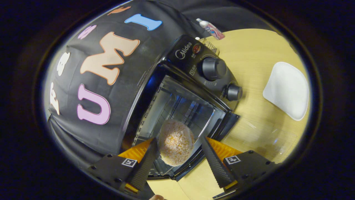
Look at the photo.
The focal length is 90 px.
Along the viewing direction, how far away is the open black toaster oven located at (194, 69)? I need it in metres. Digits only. 0.095
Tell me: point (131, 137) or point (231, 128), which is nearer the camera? point (131, 137)
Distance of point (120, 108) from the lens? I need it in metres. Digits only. 0.526
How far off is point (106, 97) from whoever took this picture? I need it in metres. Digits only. 0.456
